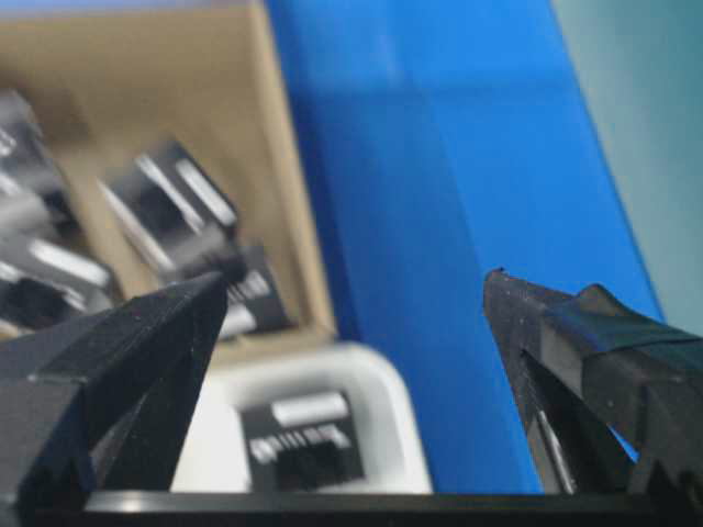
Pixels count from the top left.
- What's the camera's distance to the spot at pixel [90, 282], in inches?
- Approximately 14.4 inches.
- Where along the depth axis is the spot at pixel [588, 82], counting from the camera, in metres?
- Approximately 0.543 metres.
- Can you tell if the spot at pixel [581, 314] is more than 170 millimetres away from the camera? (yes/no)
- no
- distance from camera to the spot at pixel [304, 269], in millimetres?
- About 411 millimetres from the camera.
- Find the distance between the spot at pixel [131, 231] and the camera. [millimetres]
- It's 404 millimetres away.
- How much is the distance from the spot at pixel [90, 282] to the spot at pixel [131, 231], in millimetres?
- It's about 49 millimetres.
